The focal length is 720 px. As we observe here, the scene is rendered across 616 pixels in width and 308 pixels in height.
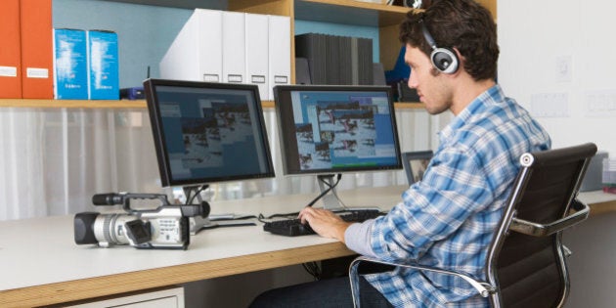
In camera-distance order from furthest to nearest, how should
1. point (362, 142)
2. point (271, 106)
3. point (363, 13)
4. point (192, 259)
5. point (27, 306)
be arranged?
1. point (363, 13)
2. point (271, 106)
3. point (362, 142)
4. point (192, 259)
5. point (27, 306)

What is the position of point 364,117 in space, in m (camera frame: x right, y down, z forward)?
(0.18, -0.12, 2.35)

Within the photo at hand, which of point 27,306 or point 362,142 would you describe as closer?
point 27,306

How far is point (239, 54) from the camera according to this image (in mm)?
2740

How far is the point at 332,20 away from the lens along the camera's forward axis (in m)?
3.48

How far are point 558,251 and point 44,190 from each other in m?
1.93

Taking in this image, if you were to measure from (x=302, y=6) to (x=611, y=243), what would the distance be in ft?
5.28

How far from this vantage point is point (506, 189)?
1.45 meters

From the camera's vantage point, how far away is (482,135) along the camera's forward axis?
57.1 inches

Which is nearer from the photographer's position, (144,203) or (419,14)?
(419,14)

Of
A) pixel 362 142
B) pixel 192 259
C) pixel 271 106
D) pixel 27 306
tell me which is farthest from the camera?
pixel 271 106

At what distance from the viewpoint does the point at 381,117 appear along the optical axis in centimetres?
239

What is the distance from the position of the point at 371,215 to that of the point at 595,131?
1.31m

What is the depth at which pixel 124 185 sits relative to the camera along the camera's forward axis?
2.93 m

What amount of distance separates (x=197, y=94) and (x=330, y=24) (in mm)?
1677

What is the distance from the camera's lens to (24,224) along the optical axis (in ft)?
7.04

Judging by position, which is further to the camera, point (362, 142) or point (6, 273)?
point (362, 142)

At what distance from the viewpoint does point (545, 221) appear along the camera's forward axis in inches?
59.9

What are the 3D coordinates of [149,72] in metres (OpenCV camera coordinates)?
(-0.64, -0.33, 2.89)

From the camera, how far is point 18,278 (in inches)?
53.7

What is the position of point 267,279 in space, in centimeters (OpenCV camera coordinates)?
(-15, 45, 256)

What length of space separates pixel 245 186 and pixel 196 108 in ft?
4.45

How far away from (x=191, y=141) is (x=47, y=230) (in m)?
0.49
